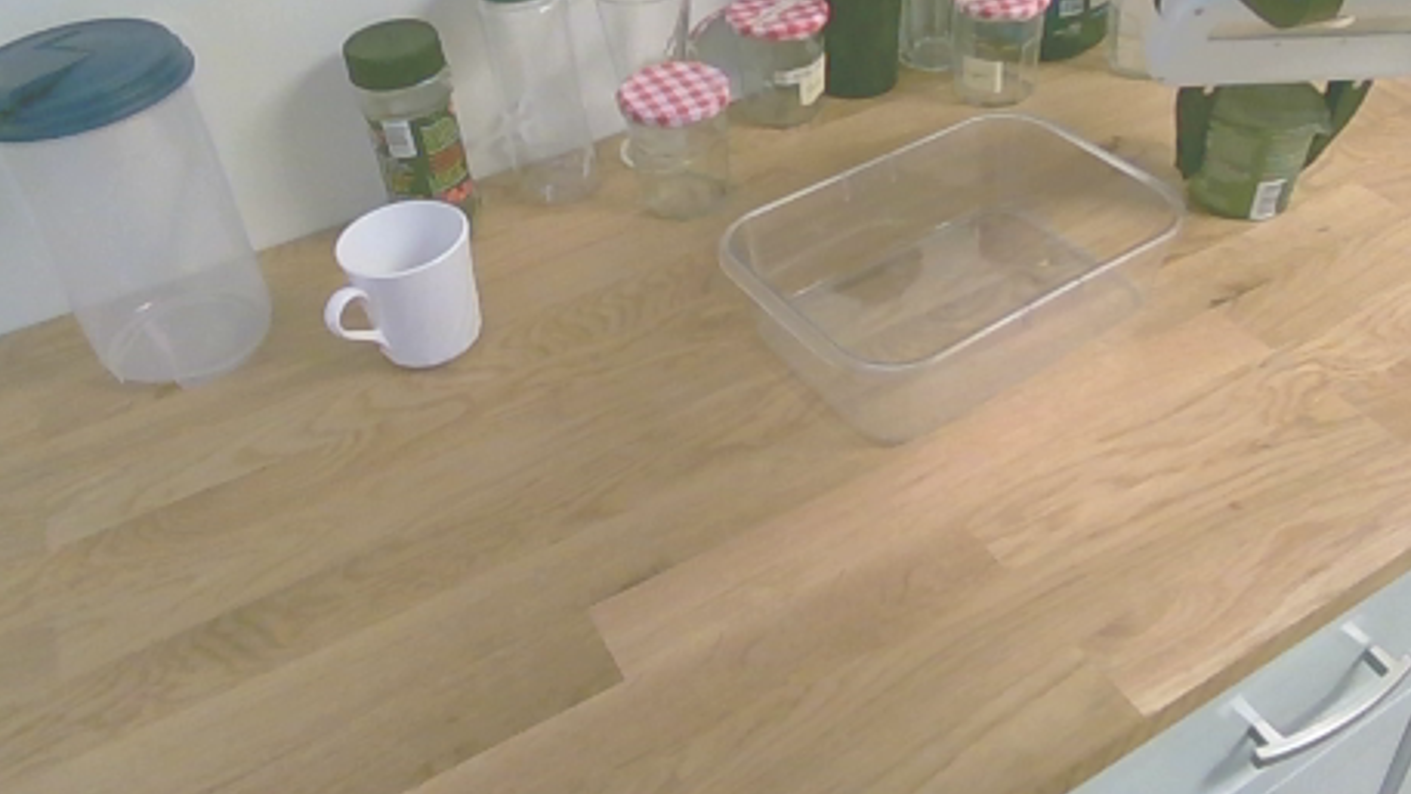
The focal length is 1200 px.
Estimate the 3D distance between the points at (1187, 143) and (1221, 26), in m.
0.108
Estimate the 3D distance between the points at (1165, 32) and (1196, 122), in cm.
9.4
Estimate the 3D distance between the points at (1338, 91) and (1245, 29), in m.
0.104
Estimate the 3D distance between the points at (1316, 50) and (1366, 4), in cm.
19.0
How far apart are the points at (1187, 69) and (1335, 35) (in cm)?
9.3
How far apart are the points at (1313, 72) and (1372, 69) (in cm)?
3.9
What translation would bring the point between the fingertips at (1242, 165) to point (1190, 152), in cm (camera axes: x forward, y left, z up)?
-2.9, 4.9, 0.6
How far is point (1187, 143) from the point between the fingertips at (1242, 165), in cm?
6.4
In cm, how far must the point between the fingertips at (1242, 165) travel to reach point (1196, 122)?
7.8
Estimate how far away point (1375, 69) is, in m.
0.797
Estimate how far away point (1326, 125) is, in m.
0.843
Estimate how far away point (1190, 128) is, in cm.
83.9
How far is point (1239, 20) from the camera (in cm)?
76.4
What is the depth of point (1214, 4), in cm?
75.1
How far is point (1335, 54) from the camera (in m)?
0.786
